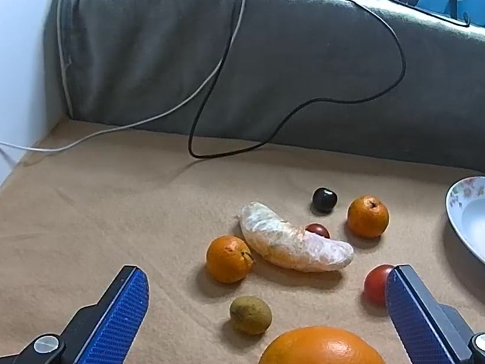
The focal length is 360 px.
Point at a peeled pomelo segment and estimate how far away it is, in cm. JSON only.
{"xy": [294, 240], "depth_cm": 29.2}
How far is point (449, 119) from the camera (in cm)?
42.2
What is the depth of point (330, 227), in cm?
34.2
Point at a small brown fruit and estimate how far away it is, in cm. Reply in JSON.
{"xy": [250, 314], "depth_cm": 23.2}
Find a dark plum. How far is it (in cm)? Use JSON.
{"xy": [324, 198], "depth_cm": 35.5}
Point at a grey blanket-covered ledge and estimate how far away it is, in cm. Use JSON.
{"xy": [332, 65], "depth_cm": 39.7}
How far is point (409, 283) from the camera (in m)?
0.10
